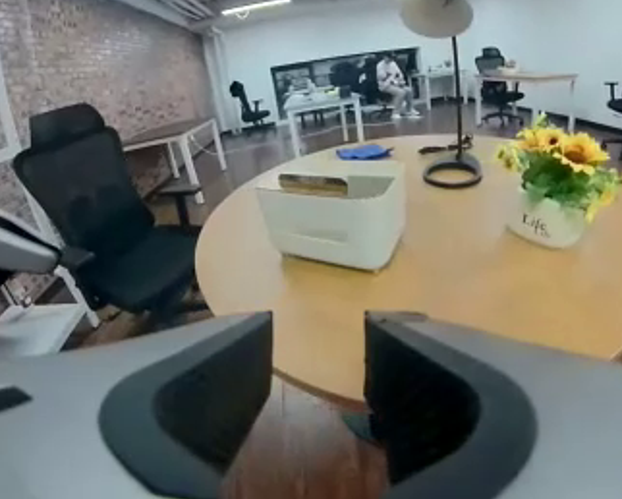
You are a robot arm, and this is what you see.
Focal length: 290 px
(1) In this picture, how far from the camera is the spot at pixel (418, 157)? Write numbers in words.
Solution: Seventy-seven centimetres.
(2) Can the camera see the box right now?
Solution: Yep.
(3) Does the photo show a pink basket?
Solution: Nope.
